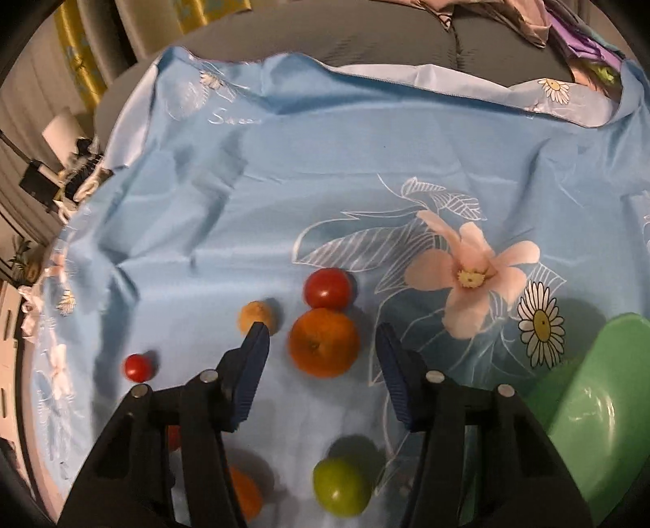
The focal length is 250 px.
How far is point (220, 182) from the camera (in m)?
0.237
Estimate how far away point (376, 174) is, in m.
0.230
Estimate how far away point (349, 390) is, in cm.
14.5
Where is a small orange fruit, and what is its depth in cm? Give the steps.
Position in the image: (323, 338)
Opposite edges: (289, 333), (358, 353)
Span in pixels = √((358 - 289)² + (353 - 333)²) = 72 px
Actual span ≈ 4.0 cm
Depth = focal length × actual span / span in pixels = 250 × 4.0 / 72 = 13.9 cm
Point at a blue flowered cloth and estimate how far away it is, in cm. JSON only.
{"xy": [488, 226], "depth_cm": 17.8}
